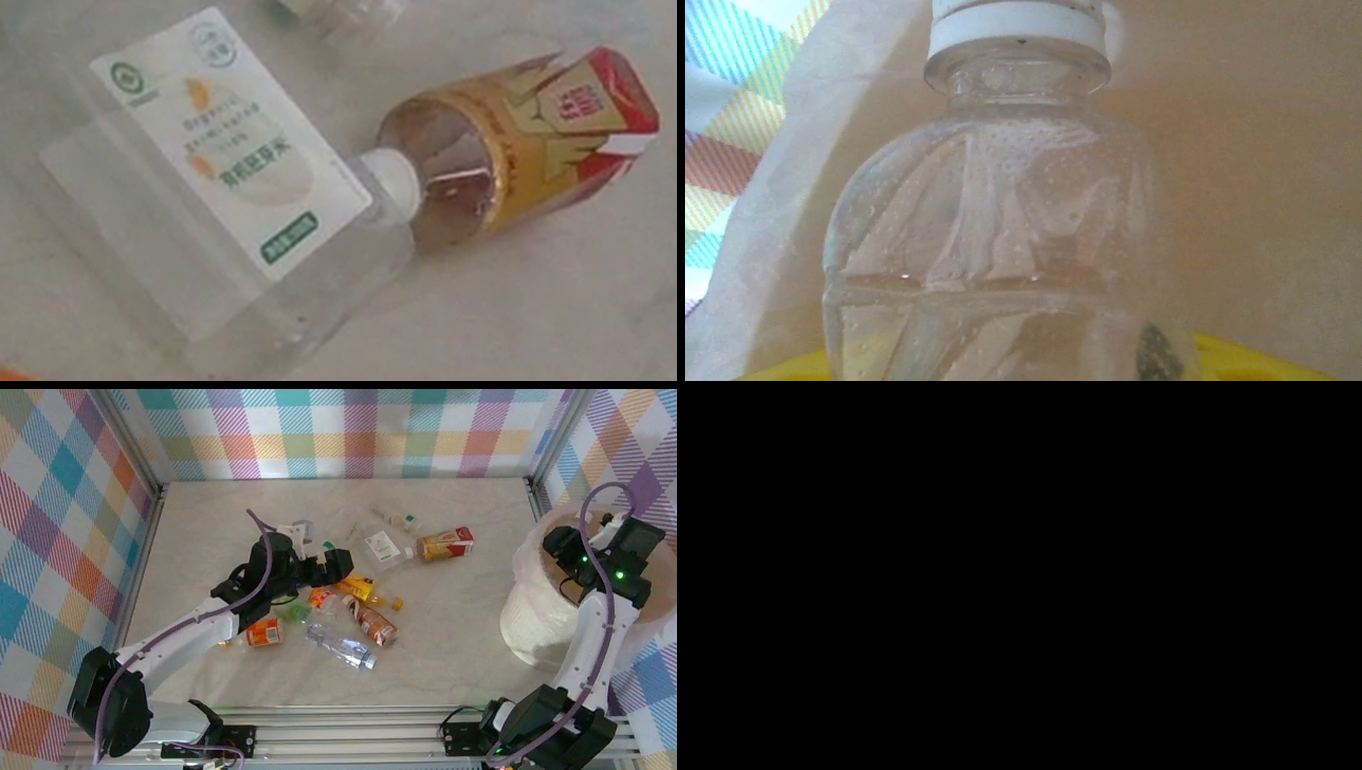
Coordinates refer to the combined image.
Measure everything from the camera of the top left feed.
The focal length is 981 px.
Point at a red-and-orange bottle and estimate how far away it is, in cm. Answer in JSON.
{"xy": [531, 138], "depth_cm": 40.4}
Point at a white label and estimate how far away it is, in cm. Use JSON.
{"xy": [195, 155], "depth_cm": 30.4}
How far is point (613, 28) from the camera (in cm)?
62.8
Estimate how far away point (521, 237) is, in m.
0.480
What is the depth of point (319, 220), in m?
0.327
